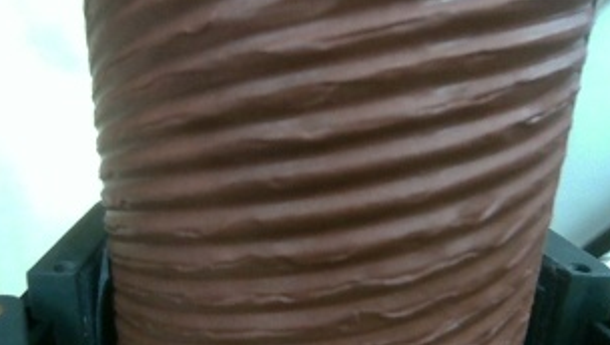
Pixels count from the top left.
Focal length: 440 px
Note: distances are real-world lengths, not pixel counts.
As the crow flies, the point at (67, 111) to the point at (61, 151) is 0.030 m.
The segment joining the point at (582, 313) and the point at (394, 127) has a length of 0.046 m.
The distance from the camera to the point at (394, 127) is 0.043 m.
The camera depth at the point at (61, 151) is 0.206 m.
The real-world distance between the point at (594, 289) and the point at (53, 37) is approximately 0.300 m.
